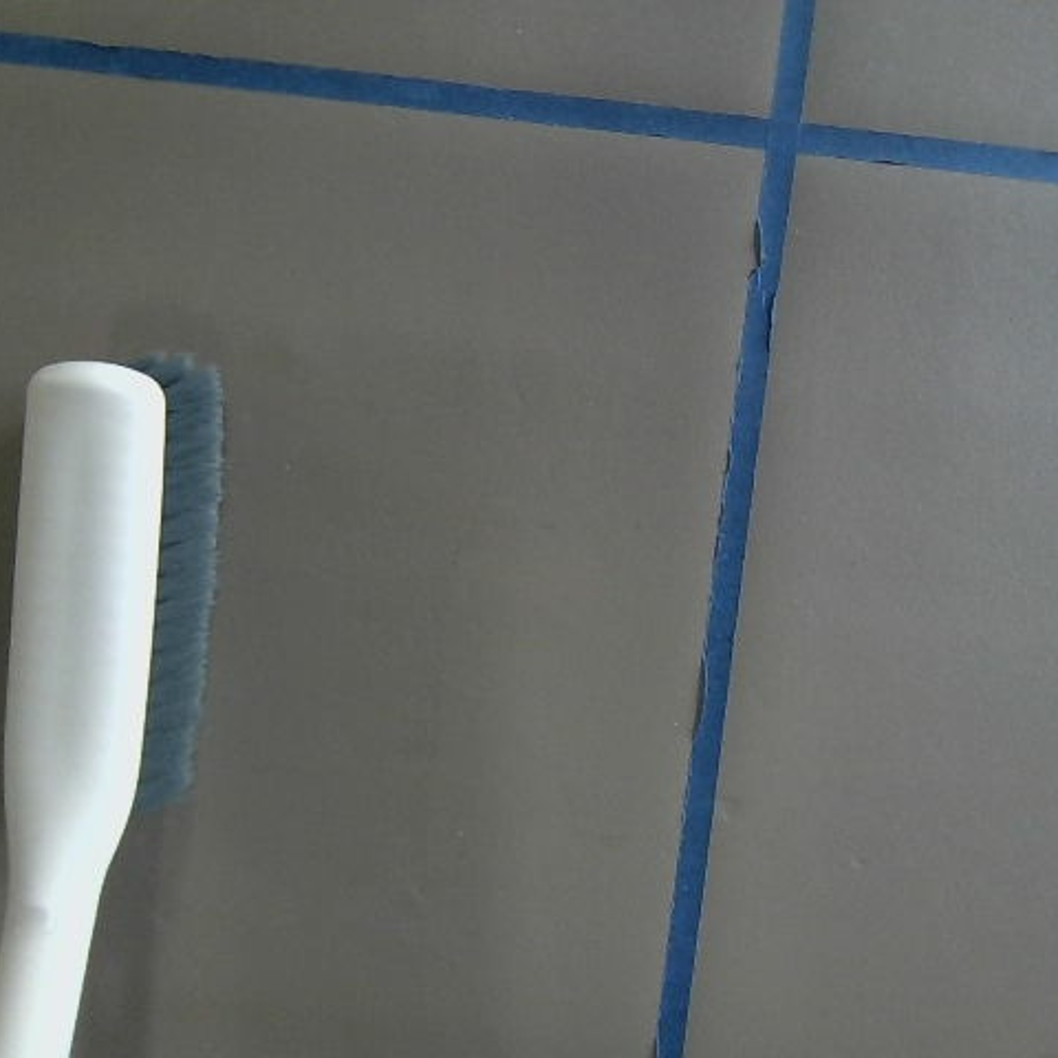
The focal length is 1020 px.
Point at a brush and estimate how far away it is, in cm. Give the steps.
Position in the image: (120, 479)
Endpoints: (82, 983), (129, 369)
Apparent size = √((129 - 82)² + (983 - 369)²) = 616 px
True size ≈ 17.9 cm
Depth = focal length × true size / apparent size = 1020 × 17.9 / 616 = 29.6 cm
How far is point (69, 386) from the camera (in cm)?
28.3
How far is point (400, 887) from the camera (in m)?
0.353
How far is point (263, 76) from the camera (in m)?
0.334
